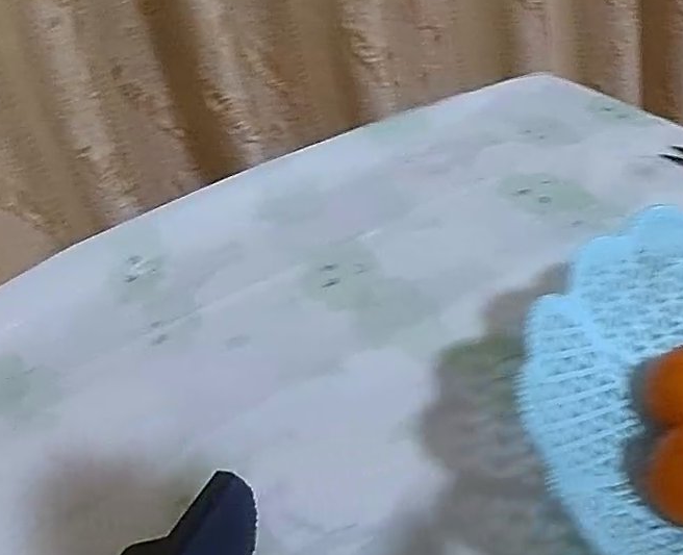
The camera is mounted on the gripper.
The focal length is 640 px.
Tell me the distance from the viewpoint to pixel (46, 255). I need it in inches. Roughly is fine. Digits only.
27

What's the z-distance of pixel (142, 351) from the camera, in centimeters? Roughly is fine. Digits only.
36

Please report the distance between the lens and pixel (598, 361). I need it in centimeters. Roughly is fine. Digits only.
23

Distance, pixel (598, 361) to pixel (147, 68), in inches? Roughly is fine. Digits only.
23

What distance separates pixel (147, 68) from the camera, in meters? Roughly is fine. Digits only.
0.66

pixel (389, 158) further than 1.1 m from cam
No.

